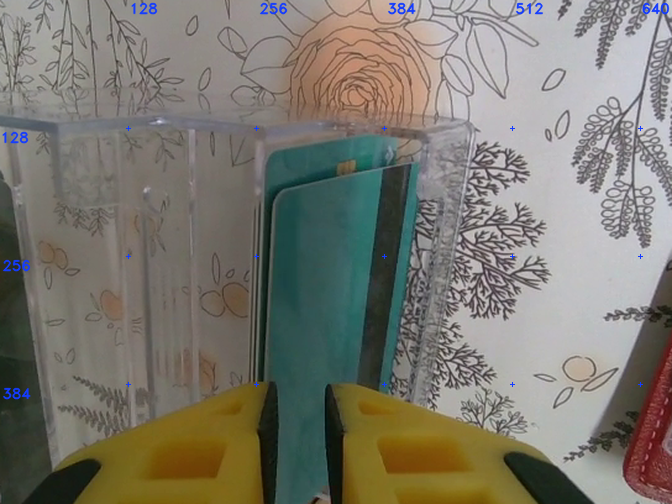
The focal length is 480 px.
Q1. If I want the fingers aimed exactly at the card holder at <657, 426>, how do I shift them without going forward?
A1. right 0.083 m / down 0.017 m

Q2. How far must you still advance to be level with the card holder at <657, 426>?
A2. about 0.010 m

